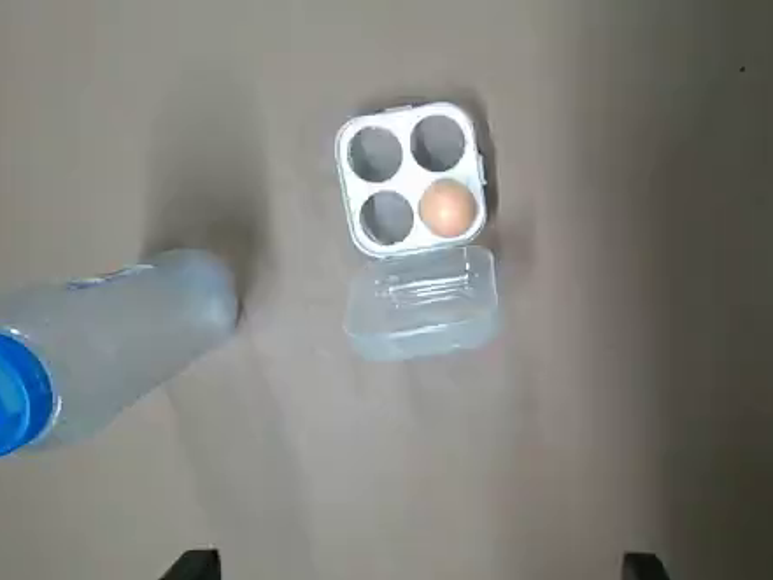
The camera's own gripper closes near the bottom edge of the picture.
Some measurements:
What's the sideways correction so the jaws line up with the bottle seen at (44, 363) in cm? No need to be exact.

20 cm left

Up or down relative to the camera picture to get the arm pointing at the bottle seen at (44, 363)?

Up

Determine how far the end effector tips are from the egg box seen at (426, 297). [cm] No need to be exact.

36 cm

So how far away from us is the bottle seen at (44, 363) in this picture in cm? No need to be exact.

33 cm

